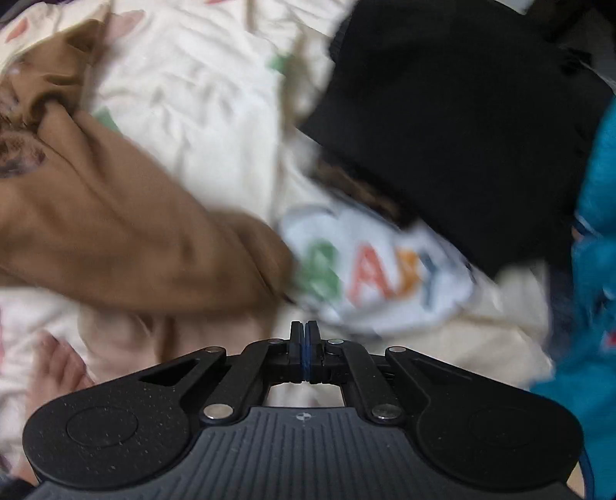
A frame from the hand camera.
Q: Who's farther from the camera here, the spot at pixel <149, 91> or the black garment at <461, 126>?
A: The spot at pixel <149, 91>.
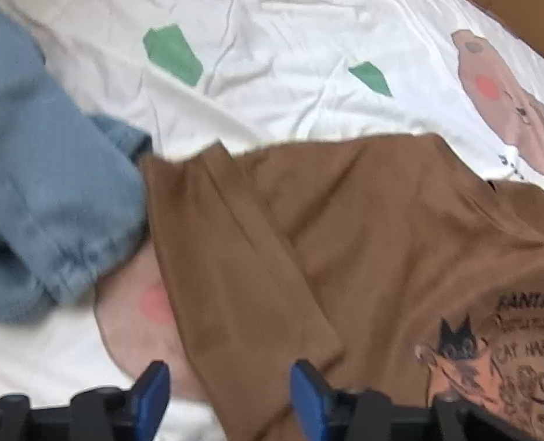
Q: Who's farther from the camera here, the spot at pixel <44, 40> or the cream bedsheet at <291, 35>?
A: The cream bedsheet at <291, 35>.
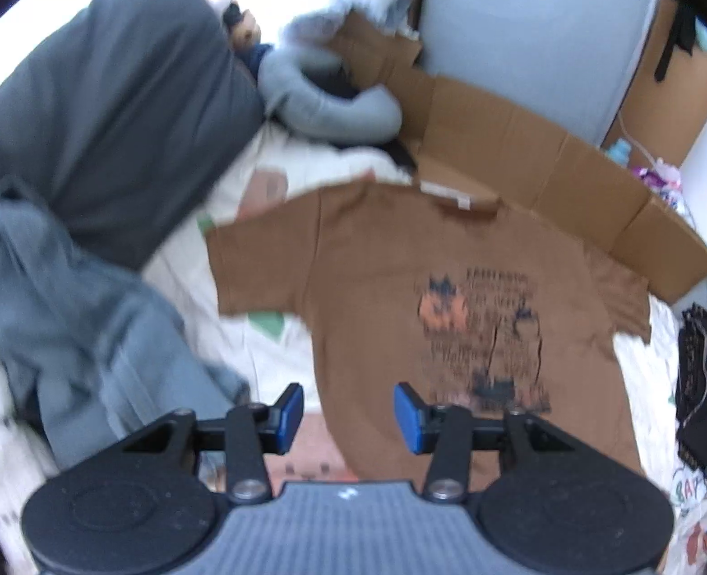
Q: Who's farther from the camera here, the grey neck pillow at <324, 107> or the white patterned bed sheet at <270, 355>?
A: The grey neck pillow.
